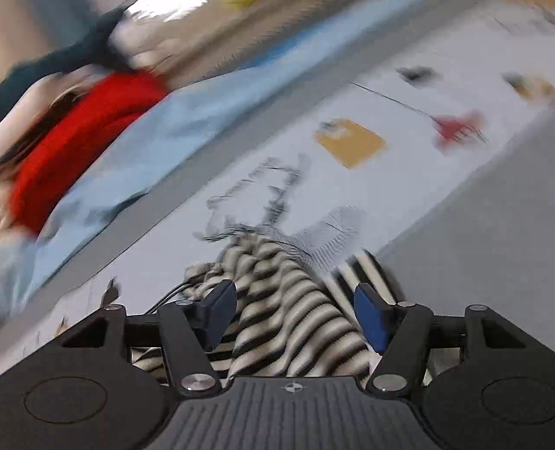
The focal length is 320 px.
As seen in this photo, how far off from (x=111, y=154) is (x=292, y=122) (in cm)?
47.8

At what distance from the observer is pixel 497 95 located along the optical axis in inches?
13.07

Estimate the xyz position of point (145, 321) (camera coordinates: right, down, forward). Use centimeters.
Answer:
(-3.8, 2.8, 8.6)

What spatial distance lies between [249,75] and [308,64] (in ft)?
0.486

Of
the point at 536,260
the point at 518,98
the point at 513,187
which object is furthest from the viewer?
the point at 518,98

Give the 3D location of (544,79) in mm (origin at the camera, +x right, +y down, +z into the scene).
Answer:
(361, -198, 298)

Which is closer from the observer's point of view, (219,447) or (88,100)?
(219,447)

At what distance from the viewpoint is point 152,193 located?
2.282 ft

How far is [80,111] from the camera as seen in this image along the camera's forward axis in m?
0.739

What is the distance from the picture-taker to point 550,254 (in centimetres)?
19.0

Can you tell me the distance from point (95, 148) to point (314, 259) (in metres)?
0.686

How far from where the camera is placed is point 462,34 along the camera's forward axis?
476 mm

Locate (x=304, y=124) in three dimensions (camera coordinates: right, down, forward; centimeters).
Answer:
(4.4, -17.0, 53.2)

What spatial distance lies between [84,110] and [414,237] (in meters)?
0.859

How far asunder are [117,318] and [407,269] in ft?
0.804

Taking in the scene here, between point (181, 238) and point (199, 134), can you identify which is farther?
point (199, 134)

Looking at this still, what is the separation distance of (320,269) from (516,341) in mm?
259

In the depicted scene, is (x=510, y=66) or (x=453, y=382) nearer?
(x=453, y=382)

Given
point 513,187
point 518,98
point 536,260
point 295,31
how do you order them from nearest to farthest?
1. point 536,260
2. point 513,187
3. point 518,98
4. point 295,31

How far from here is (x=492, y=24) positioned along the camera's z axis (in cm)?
44.6

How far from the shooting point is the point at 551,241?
0.643 feet

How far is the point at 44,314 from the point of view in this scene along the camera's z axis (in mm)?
633

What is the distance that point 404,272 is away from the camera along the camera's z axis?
26.9 centimetres
